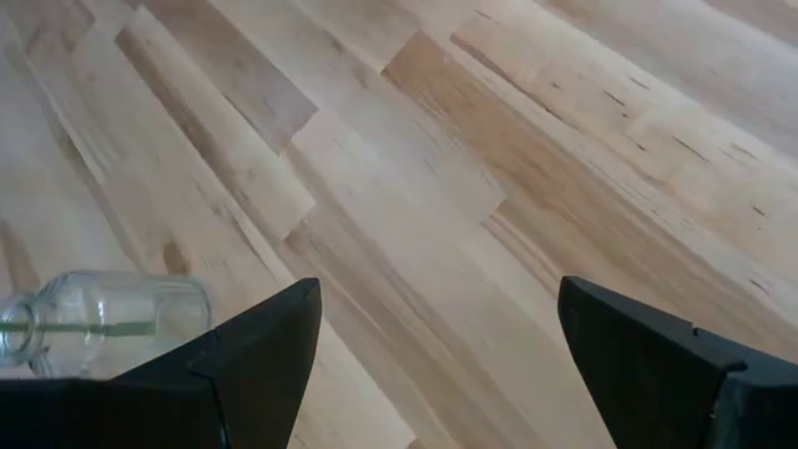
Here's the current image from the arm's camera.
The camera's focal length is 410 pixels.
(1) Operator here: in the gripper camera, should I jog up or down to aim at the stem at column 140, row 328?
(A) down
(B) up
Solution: A
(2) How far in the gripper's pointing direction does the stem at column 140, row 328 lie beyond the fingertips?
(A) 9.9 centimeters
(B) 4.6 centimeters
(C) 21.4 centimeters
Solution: A
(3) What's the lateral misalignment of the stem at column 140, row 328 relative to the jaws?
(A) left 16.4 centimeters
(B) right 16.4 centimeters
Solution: A
